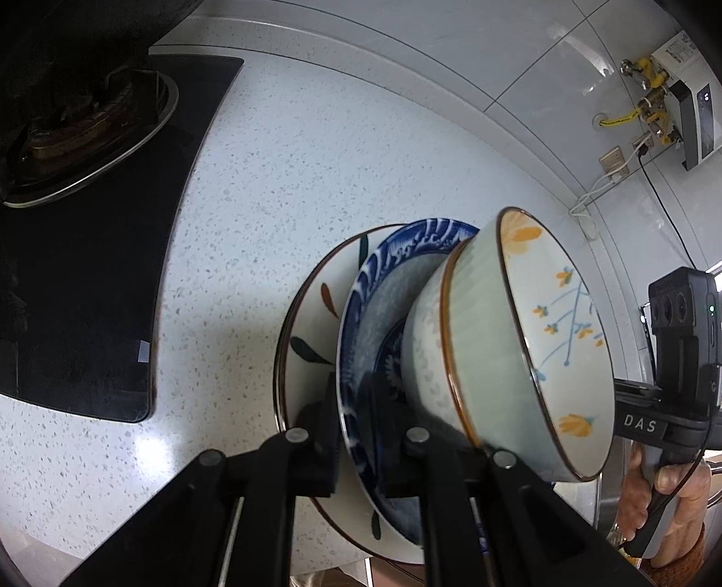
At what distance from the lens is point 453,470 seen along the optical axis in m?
0.06

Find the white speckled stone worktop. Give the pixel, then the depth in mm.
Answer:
(279,188), 212 mm

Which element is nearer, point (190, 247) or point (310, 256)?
point (190, 247)

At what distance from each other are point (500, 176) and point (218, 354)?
1.908 feet

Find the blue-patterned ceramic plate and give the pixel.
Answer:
(362, 318)

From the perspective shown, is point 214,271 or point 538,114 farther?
point 538,114

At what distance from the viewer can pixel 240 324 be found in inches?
6.23

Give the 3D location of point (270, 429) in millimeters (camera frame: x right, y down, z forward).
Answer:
(-51, 77, 143)

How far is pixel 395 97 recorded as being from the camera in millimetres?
414

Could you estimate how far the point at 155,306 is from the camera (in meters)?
0.13

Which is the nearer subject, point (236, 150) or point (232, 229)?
point (232, 229)

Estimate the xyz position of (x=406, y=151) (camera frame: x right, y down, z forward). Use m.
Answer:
(0.059, -0.185, 0.333)

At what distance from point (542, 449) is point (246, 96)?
376 mm

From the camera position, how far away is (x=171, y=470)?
0.10 meters

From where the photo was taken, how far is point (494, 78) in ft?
1.31

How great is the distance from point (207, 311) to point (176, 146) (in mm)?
151

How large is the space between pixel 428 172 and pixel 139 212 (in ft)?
1.05

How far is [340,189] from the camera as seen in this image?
0.798 feet

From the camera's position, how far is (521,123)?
0.50 m
